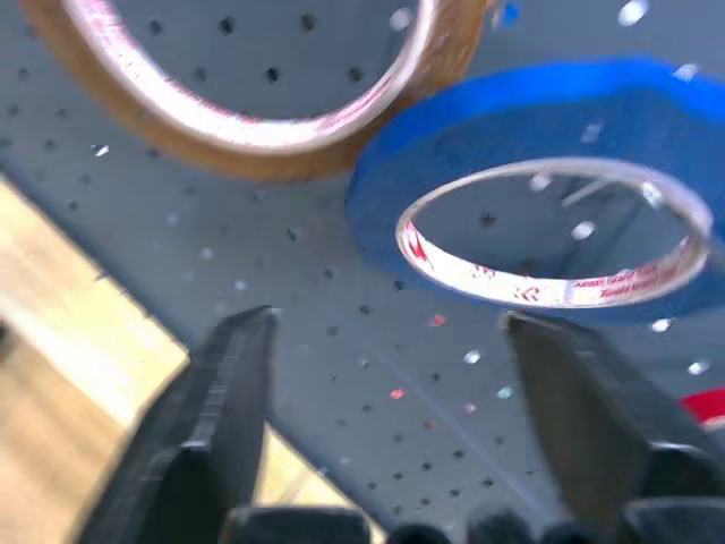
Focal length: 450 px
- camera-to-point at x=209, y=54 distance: 177 mm
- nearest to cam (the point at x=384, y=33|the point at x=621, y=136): the point at x=621, y=136
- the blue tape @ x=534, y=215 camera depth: 171 mm
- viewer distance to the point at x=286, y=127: 140 mm
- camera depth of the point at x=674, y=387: 191 mm
